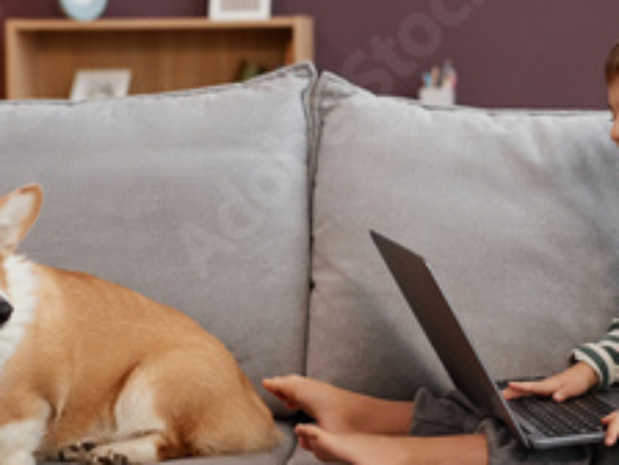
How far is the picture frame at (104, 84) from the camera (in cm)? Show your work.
Opposite edges: (71, 85), (130, 83)
True span ≈ 17.6 cm
Span in the image = sqrt((130 - 71)^2 + (85 - 83)^2) = 59 px
Focal length ≈ 1300 px
Distance from the camera = focal length * true span / span in the image = 1300 * 17.6 / 59 = 387.8 cm
